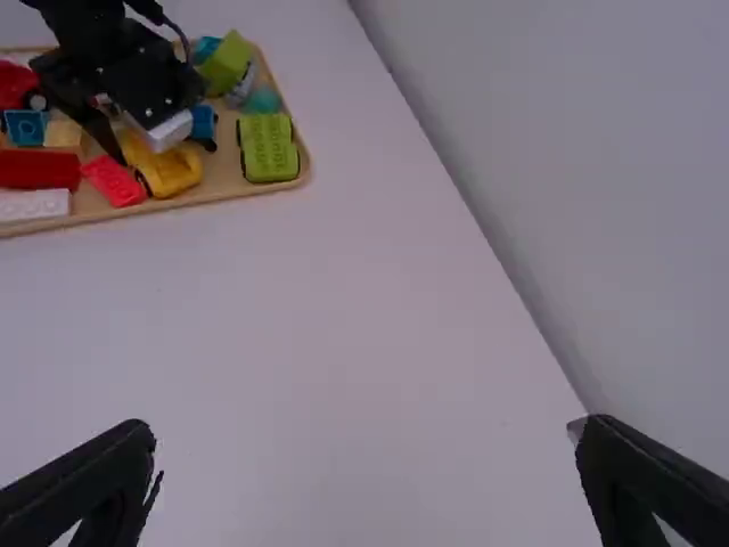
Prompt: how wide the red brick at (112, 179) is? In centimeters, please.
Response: Best guess: 3.2 centimeters.

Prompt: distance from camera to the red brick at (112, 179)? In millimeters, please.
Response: Around 435 millimeters.

